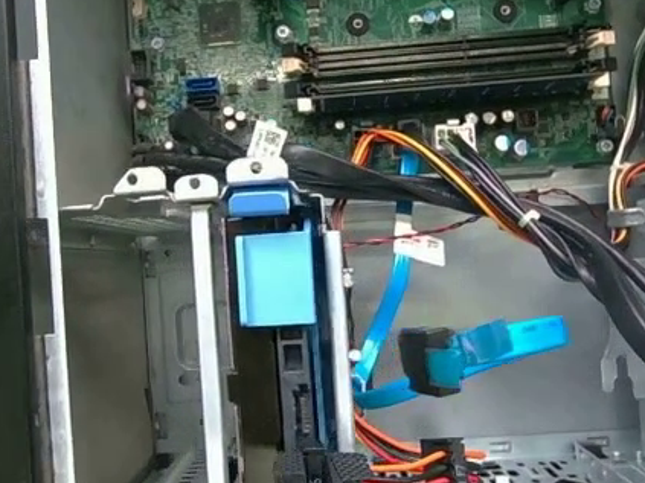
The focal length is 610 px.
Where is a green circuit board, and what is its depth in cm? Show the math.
Position in the image: (198, 28)
Opposite edges: (130, 22), (606, 22)
Size in pixels = 606 - 130 = 476 px
Physical size ≈ 24.4 cm
Distance = focal length * physical size / size in pixels = 610 * 24.4 / 476 = 31.3 cm
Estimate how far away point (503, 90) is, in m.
0.287
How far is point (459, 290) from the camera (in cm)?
32.4
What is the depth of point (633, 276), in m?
0.228
